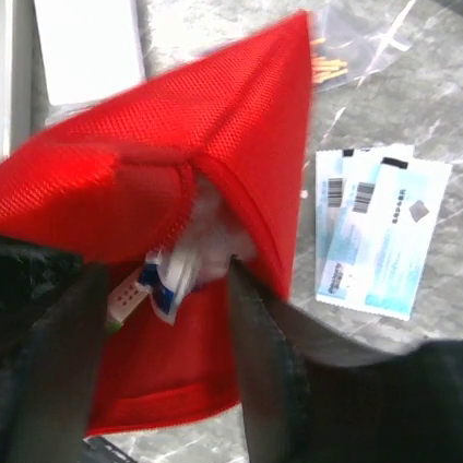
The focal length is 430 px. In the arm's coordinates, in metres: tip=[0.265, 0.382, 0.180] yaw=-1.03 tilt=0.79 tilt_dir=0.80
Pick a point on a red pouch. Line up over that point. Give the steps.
Red pouch: at (99, 188)
Where the gripper would land: (171, 263)
Offset right in the picture: about 0.003 m
Offset up in the picture: about 0.031 m
Picture right, in the arm's axes = (cos(yaw), sin(yaw)) = (cos(-1.03), sin(-1.03)) = (0.515, -0.857)
Picture up, in the arm's axes = (-sin(yaw), cos(yaw)) = (0.857, 0.515)
Move = offset right * picture right + offset up * picture up = 0.003 * (0.515, -0.857) + 0.031 * (0.857, 0.515) = (0.028, 0.013) m
Goal = tip + move = (0.265, 0.382) + (0.028, 0.013) = (0.293, 0.395) m
Length of the move = sqrt(0.028^2 + 0.013^2) = 0.031 m
Lined up already (within 0.02 m)? 0.031 >= 0.02, so no
